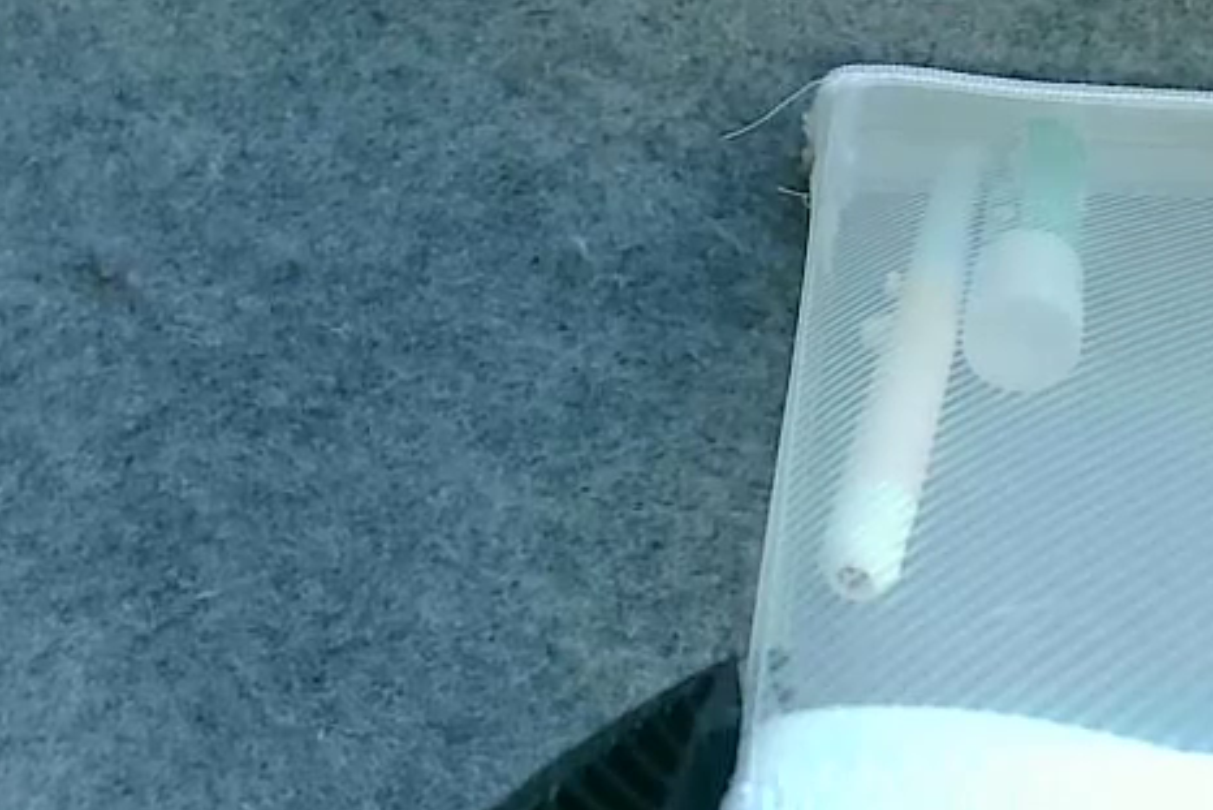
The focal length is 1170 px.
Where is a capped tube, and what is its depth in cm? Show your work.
Location: (1019, 287)
Opposite edges: (980, 257), (1078, 257)
Apparent span = 1078 - 980 = 98 px
Actual span ~ 2.2 cm
Depth = focal length * actual span / apparent span = 1170 * 2.2 / 98 = 26.3 cm
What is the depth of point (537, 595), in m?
0.286
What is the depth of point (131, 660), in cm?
28.4
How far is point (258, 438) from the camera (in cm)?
29.6
